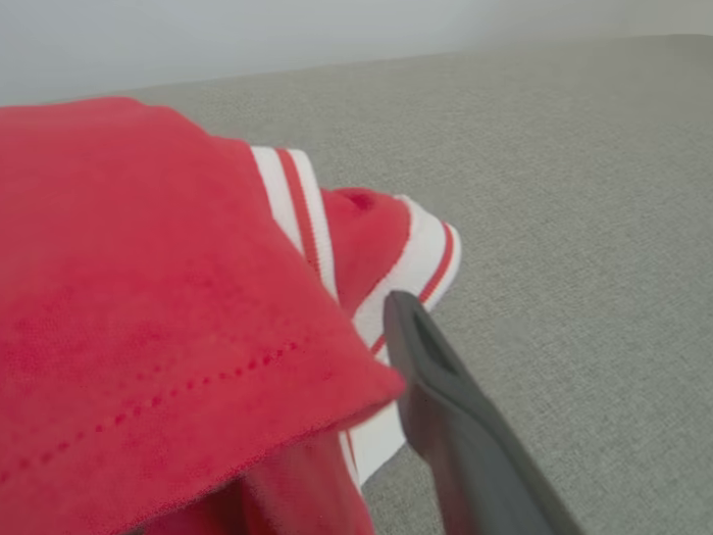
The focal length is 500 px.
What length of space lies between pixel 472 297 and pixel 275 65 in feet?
1.715

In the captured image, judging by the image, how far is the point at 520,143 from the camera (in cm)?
36.2

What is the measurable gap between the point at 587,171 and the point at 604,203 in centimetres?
3.1

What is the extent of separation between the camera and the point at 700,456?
0.730 ft

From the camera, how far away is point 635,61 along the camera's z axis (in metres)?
0.480

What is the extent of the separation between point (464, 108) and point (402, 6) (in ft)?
1.303

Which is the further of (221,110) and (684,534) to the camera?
(221,110)

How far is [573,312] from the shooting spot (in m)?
0.263

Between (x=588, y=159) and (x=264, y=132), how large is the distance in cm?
20.8

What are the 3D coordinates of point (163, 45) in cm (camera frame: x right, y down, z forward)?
(-22.3, -25.7, 58.1)

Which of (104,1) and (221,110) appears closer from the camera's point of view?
(221,110)

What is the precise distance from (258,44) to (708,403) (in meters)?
0.593

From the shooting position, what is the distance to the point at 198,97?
359mm

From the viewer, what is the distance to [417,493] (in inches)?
7.12

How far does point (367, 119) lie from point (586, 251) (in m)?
0.157

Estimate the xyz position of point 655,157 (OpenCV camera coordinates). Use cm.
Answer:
(19.4, -7.1, 37.7)

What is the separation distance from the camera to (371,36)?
2.364 ft

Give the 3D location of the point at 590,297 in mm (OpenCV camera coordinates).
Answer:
(115, 16, 272)

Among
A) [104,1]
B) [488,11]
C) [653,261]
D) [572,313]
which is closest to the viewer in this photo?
[572,313]

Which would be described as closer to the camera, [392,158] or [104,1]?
[392,158]

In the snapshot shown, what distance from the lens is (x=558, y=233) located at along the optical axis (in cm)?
30.3

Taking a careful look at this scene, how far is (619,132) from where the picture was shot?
393 mm

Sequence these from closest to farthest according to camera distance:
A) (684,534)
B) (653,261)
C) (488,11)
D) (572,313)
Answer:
1. (684,534)
2. (572,313)
3. (653,261)
4. (488,11)
